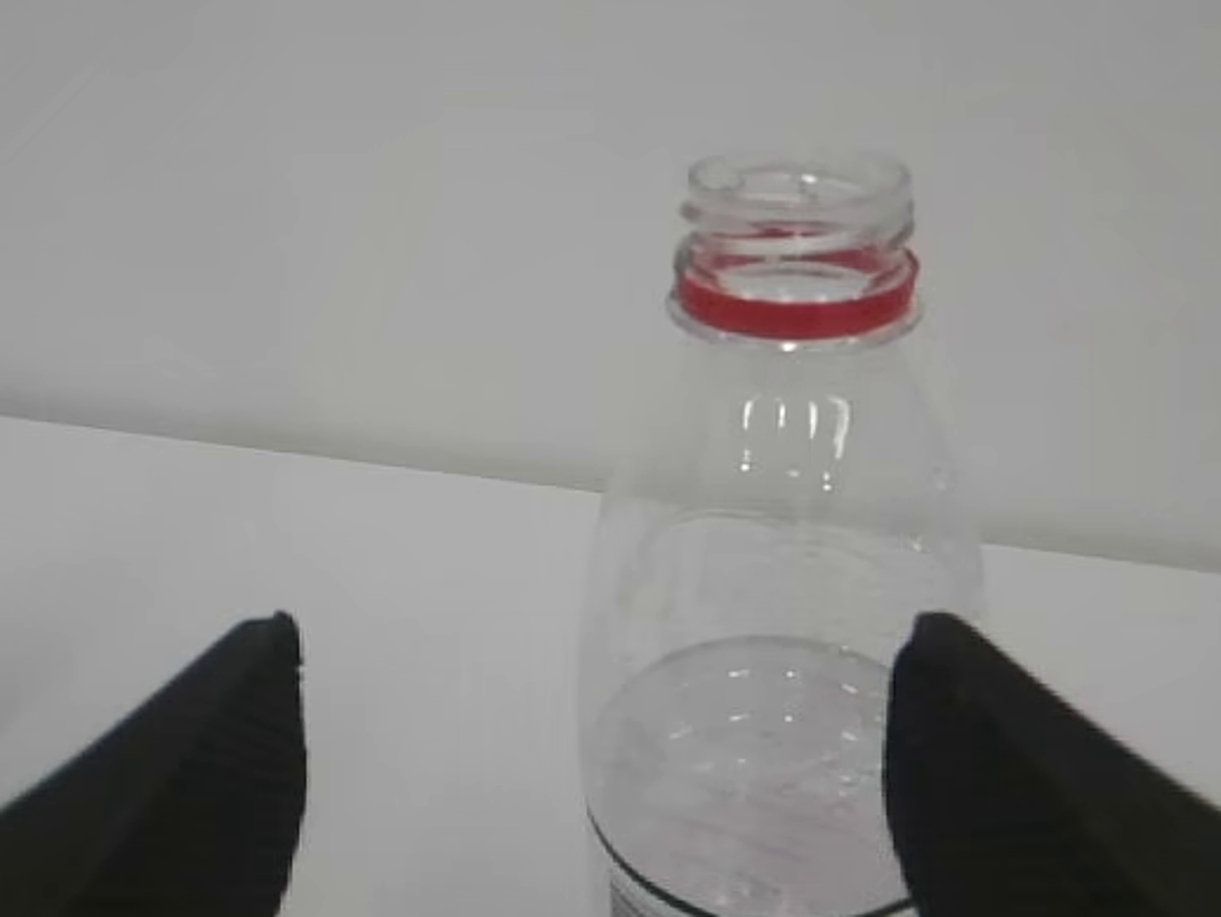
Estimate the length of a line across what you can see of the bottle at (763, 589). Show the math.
Actual size ≈ 14.4 cm
Edges: (588, 589), (979, 589)
Apparent size = 979 − 588 = 391 px
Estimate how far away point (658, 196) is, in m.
0.430
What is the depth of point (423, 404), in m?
0.508
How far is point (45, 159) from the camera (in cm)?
49.8
